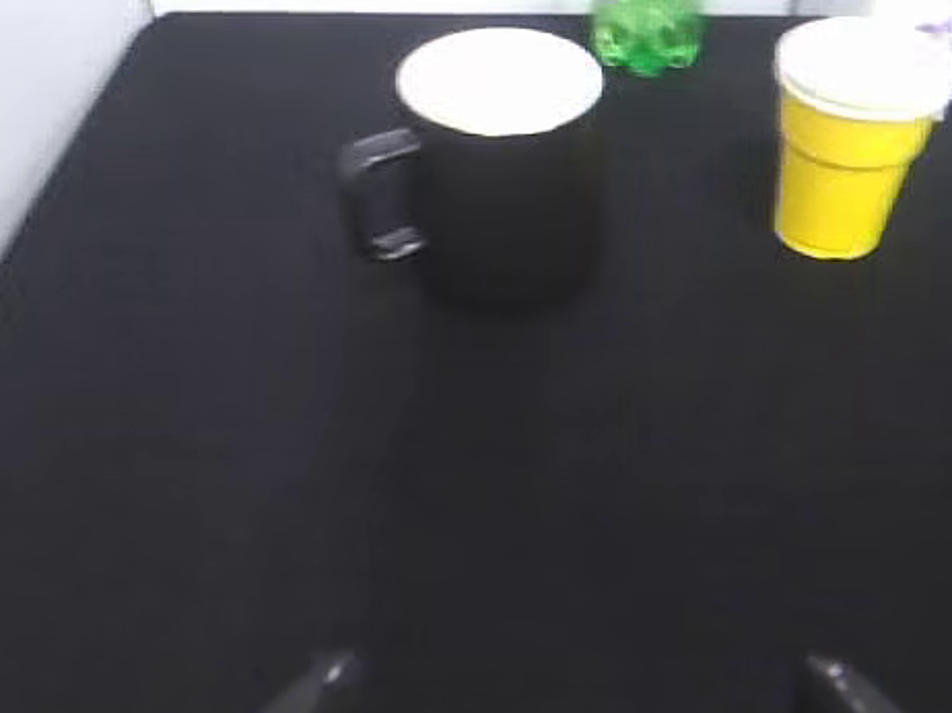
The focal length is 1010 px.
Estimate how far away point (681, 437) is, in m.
0.384
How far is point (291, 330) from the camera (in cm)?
42.3
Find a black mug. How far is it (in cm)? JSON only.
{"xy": [499, 153], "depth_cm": 38.6}
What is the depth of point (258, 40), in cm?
59.0
